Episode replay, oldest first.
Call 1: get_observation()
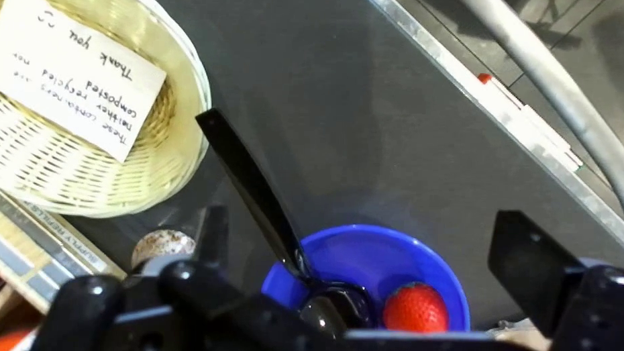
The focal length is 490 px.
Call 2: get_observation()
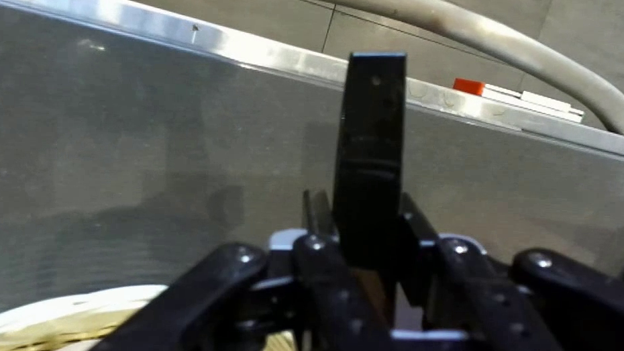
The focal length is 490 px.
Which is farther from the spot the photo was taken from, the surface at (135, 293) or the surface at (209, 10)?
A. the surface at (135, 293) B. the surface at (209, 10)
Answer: B
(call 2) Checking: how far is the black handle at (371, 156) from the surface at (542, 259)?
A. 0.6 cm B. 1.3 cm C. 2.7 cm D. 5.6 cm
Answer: D
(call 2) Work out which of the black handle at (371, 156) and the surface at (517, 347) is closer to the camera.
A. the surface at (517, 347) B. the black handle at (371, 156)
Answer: A
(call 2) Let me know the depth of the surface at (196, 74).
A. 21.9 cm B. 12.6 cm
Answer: A
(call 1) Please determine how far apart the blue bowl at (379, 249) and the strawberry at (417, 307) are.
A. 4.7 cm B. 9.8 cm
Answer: A
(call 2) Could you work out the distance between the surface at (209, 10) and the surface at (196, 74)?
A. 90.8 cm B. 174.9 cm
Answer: A
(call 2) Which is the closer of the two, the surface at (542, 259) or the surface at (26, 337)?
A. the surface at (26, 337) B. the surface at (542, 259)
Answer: B
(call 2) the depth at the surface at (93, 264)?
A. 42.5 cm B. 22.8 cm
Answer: B
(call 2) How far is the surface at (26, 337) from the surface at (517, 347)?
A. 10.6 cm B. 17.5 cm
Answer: B
